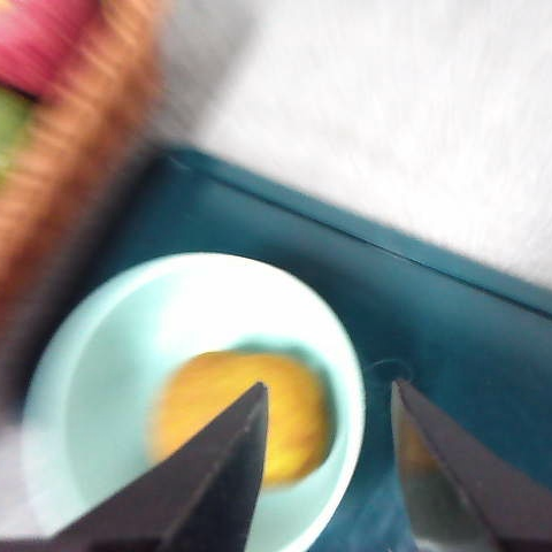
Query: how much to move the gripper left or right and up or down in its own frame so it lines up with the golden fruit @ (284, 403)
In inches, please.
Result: Go 0.7in left and 1.8in down.
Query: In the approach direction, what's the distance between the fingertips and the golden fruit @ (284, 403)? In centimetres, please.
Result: 6.2cm or so.
